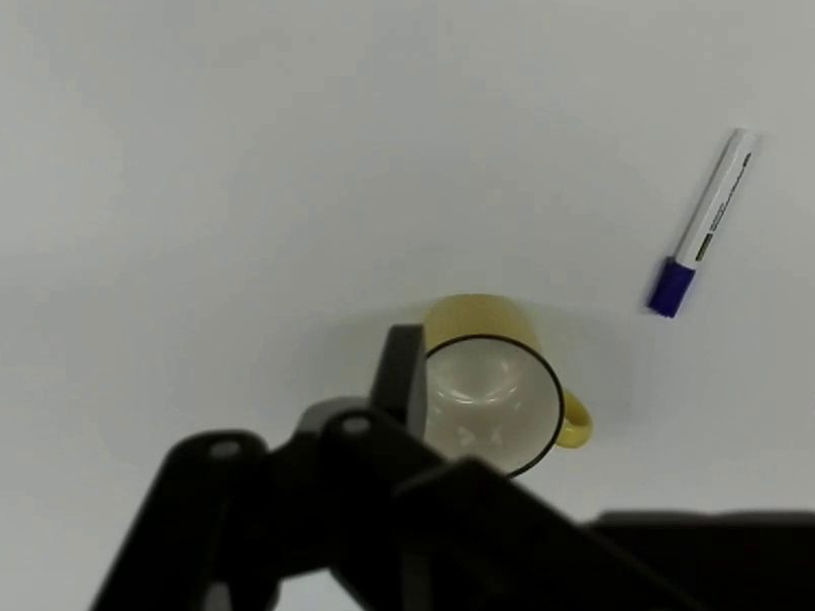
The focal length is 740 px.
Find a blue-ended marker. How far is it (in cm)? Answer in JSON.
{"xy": [743, 143], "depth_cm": 46.9}
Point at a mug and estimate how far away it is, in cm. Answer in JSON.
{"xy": [506, 414], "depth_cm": 48.3}
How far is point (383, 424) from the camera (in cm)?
11.7
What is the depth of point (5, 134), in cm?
44.1
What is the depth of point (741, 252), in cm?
49.9
